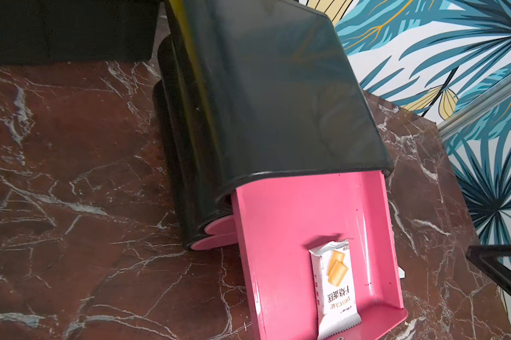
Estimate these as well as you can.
Compute the real length of the packet at x=332, y=266.

8.4 cm, roughly.

